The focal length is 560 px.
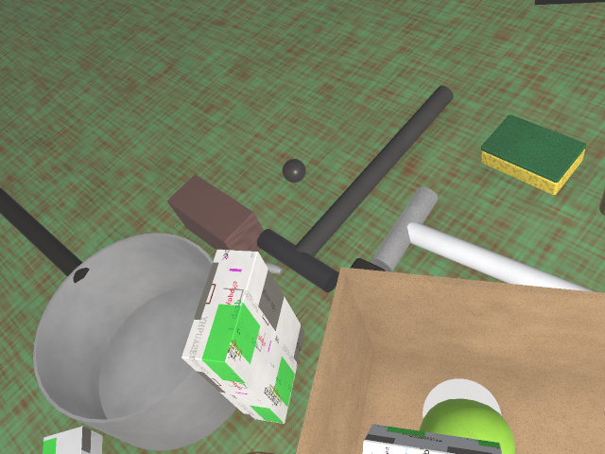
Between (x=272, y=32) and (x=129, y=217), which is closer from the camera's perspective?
(x=129, y=217)

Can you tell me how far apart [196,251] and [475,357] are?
29.9cm

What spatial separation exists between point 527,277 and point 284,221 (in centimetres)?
29.7

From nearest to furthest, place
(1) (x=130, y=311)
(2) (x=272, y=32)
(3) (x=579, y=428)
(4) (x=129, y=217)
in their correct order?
(3) (x=579, y=428), (1) (x=130, y=311), (4) (x=129, y=217), (2) (x=272, y=32)

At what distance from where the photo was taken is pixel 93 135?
0.911 m

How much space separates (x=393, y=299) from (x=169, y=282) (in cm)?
31.6

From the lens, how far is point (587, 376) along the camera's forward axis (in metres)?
0.506

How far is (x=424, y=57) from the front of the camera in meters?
0.824

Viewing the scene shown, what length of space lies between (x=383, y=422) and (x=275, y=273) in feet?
0.702

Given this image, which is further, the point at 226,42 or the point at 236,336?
the point at 226,42

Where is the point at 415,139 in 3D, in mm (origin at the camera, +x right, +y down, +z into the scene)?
(145, -113, 723)

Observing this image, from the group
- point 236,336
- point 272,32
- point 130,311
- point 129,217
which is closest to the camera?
point 236,336

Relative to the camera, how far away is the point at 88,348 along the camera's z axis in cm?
63.8

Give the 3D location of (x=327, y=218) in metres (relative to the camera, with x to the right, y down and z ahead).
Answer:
(0.030, -0.011, 0.671)

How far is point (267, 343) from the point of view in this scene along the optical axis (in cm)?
51.5

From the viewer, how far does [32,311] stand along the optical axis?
2.408 feet

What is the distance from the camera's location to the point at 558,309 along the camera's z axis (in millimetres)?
418

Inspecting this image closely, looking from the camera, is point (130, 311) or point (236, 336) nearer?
point (236, 336)

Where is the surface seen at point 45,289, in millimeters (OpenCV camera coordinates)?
(-343, 84, 750)

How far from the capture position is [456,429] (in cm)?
43.2

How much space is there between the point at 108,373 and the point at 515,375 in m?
0.444

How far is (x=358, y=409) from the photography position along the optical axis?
0.532 metres

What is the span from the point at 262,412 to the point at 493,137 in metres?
0.413
